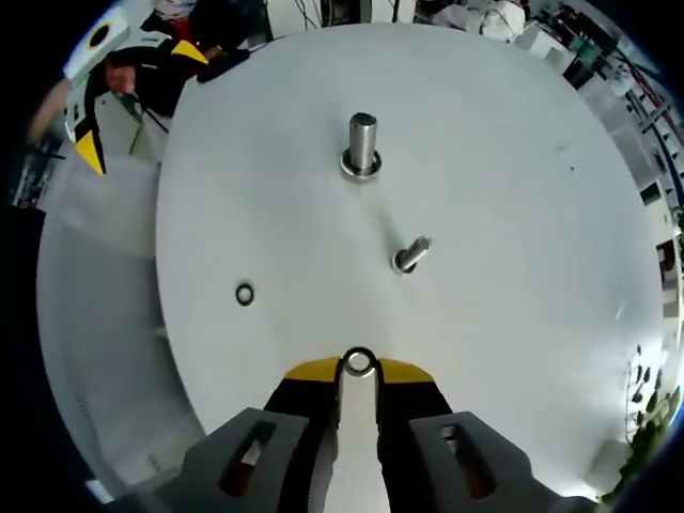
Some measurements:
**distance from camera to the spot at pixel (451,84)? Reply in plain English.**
From the lens, the spot at pixel (451,84) is about 9 in away.

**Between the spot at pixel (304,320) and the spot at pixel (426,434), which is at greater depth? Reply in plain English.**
When the spot at pixel (304,320) and the spot at pixel (426,434) are compared by camera distance, the farther is the spot at pixel (304,320).

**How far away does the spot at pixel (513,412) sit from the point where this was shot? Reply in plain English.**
Seen from the camera, the spot at pixel (513,412) lies at a depth of 6 in.

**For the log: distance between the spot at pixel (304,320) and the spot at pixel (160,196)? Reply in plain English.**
A string stretched from the spot at pixel (304,320) to the spot at pixel (160,196) would measure 10 in.

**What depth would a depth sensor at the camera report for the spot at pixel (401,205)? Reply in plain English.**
In camera coordinates, the spot at pixel (401,205) has a depth of 7 in.

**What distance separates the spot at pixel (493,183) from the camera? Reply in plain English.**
The distance between the lens and the spot at pixel (493,183) is 8 in.

